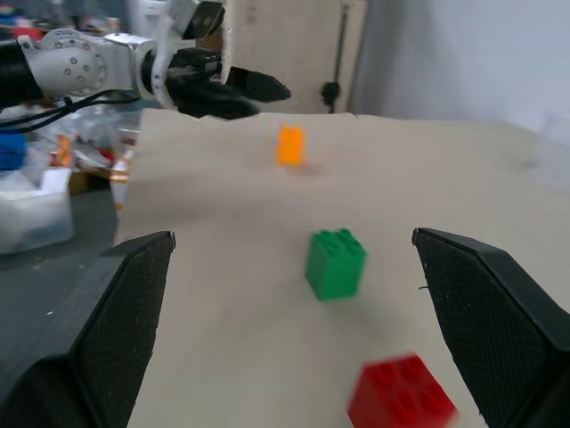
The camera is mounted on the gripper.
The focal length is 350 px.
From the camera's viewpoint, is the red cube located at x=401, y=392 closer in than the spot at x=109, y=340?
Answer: no
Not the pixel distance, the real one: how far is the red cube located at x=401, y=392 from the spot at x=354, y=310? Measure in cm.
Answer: roughly 10.4 cm
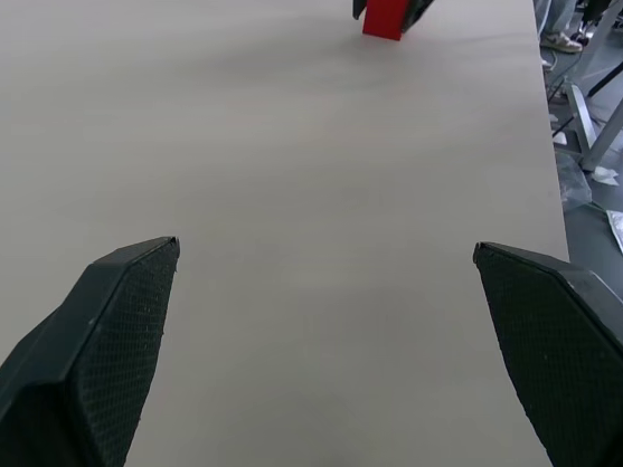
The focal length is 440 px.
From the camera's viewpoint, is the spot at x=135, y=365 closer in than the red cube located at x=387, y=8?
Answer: yes
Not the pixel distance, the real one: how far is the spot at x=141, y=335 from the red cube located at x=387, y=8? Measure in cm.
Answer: roughly 31.4 cm
